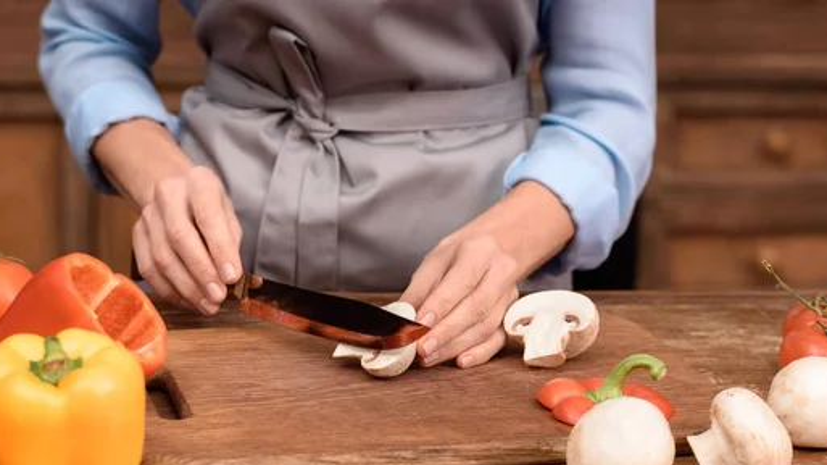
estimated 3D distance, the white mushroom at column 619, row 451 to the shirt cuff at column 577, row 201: 0.35 meters
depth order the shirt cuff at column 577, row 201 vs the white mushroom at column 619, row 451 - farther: the shirt cuff
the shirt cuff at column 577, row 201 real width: 0.09 meters
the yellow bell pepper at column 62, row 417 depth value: 1.17 meters
